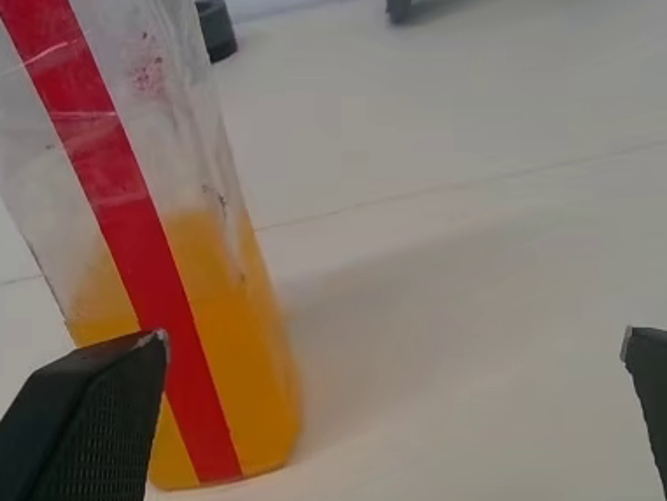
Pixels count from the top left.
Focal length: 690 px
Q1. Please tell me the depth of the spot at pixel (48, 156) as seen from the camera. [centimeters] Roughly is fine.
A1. approximately 13 centimeters

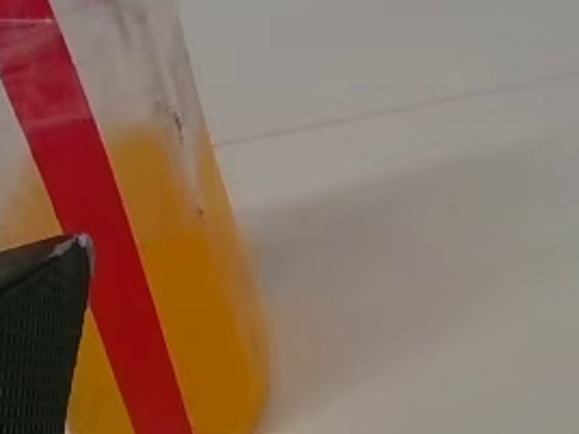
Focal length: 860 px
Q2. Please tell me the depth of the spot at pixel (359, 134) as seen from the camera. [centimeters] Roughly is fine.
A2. approximately 29 centimeters

